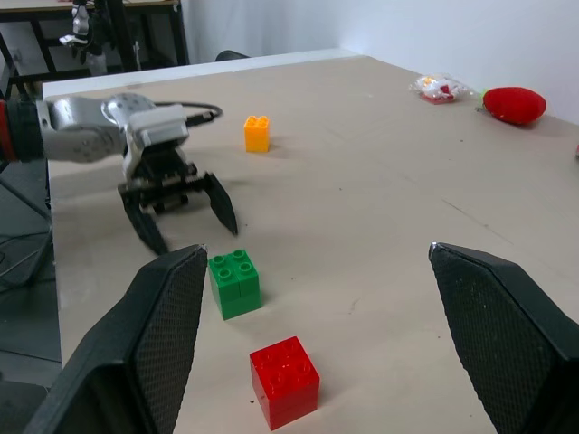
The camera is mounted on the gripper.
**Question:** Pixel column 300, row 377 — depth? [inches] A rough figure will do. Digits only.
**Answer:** 7

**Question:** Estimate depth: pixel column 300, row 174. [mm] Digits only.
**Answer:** 434

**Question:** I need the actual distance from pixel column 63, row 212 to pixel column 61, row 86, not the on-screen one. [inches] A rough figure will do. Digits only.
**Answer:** 19

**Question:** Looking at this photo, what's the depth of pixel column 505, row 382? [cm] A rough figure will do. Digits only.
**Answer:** 7

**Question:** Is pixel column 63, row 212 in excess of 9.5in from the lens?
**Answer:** Yes.

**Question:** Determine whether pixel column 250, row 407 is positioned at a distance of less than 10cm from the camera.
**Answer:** No.

